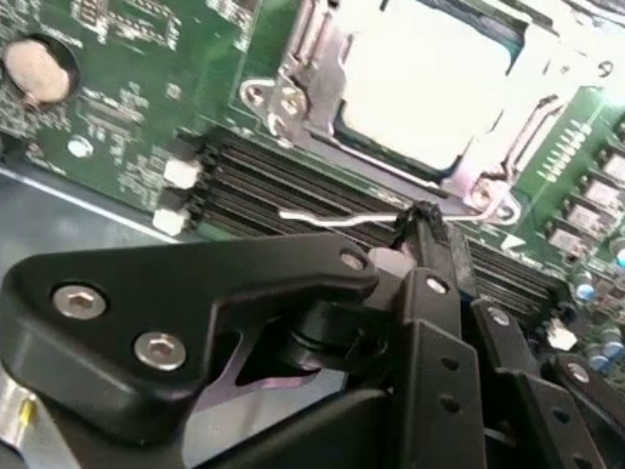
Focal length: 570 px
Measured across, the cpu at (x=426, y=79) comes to 4.9 centimetres.
